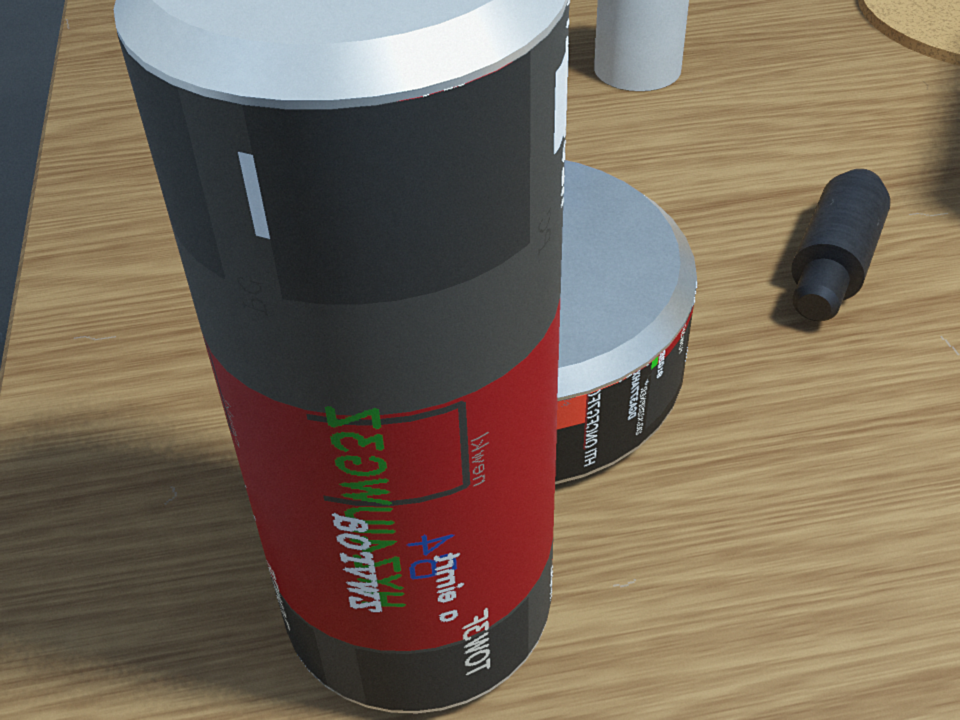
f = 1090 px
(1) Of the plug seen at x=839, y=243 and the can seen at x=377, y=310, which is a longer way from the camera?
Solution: The plug
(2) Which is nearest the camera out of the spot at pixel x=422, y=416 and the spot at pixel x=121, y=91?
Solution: The spot at pixel x=422, y=416
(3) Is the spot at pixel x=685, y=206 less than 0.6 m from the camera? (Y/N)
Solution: Y
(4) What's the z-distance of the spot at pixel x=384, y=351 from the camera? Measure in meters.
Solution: 0.134 m
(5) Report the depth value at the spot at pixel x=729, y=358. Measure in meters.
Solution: 0.266 m
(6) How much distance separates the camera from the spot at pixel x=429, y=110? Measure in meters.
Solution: 0.112 m
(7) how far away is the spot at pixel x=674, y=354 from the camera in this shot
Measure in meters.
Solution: 0.232 m
